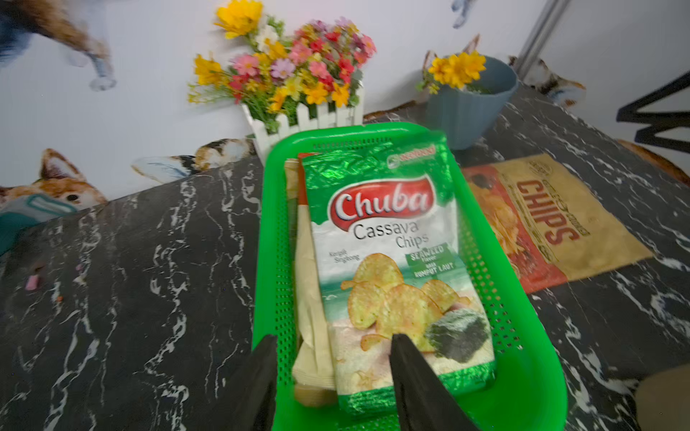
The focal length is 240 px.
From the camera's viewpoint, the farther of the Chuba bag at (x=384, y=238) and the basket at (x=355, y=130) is the basket.
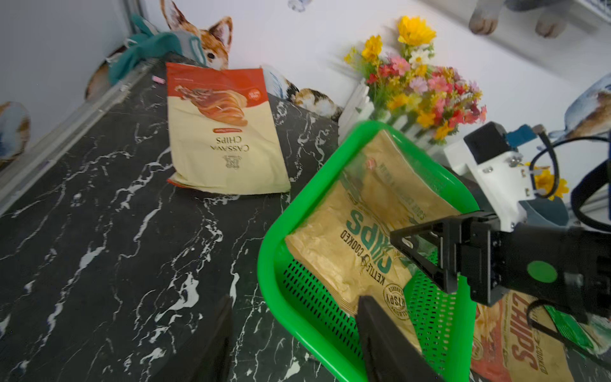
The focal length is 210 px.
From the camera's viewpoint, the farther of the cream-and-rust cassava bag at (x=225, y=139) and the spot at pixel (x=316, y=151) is the spot at pixel (x=316, y=151).
